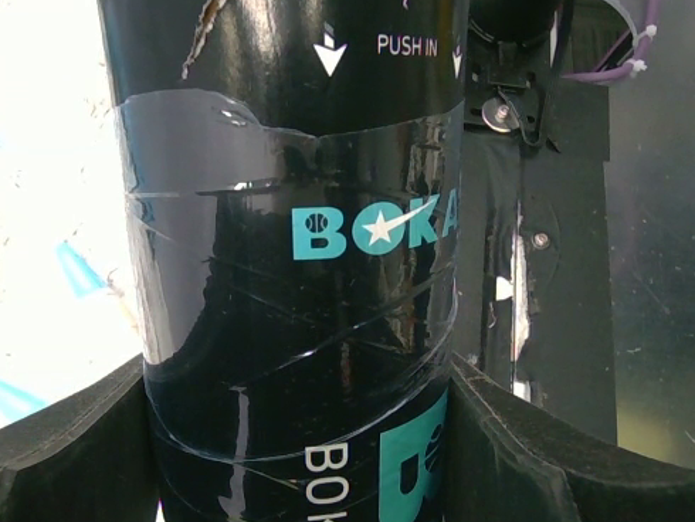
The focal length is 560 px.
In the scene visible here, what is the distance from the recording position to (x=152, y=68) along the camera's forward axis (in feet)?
0.260

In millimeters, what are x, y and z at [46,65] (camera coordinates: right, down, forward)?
(-221, -143, 402)

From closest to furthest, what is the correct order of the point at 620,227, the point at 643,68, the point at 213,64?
the point at 213,64, the point at 620,227, the point at 643,68

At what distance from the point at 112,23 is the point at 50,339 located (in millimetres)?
296

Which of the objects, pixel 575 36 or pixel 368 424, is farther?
pixel 575 36

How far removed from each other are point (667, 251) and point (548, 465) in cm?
36.1

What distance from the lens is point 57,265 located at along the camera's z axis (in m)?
0.345

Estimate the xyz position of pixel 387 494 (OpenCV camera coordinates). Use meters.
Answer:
(0.007, 0.042, 0.098)

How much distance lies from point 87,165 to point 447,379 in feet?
1.118

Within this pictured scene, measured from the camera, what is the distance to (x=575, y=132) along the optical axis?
16.16 inches

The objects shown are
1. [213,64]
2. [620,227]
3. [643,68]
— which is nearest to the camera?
[213,64]

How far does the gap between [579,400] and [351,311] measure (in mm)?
296

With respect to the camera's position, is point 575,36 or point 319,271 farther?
point 575,36

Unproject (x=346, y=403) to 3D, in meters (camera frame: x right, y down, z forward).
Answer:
(0.000, 0.023, 0.089)

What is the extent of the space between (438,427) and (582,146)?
35.4 centimetres

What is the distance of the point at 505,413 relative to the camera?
0.317 ft

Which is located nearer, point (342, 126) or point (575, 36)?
point (342, 126)

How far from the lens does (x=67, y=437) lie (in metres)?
0.083

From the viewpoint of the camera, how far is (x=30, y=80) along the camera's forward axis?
397 millimetres

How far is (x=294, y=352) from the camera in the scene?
3.36 inches

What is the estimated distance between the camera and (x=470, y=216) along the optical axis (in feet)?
1.251

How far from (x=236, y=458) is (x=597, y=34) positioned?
0.473m

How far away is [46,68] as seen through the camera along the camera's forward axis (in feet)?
1.317
